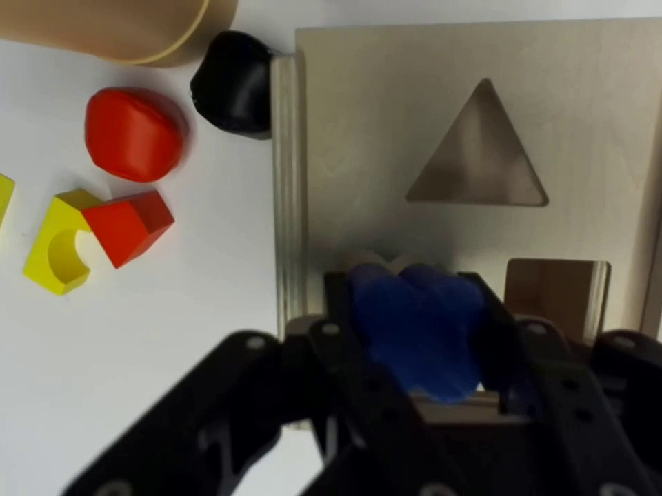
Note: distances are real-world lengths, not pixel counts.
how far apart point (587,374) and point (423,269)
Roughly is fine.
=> 7 centimetres
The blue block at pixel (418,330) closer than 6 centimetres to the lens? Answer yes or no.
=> no
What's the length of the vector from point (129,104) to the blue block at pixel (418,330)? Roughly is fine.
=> 21 centimetres
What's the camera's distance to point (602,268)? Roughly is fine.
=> 19 centimetres
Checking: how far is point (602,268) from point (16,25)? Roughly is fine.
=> 22 centimetres
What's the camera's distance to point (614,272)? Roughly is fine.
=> 19 centimetres
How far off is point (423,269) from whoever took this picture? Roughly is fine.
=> 17 centimetres
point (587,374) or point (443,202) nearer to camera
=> point (587,374)
